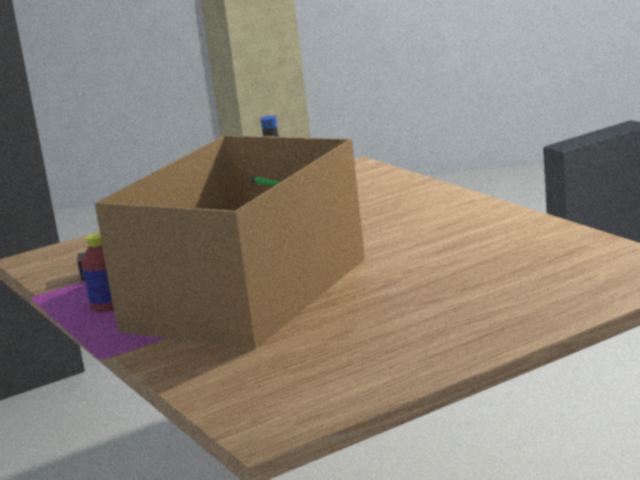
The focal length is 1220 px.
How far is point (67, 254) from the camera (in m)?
2.354
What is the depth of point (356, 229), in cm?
211.0
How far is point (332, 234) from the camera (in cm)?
203.3
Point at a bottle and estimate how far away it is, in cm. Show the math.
Position in the image: (96, 275)
Endpoints: (88, 235), (102, 311)
Size in the image = √((102 - 88)² + (311 - 235)²) = 77 px
True size ≈ 13.1 cm
Distance from the camera = focal length · true size / size in the image = 1220 · 13.1 / 77 = 207.6 cm
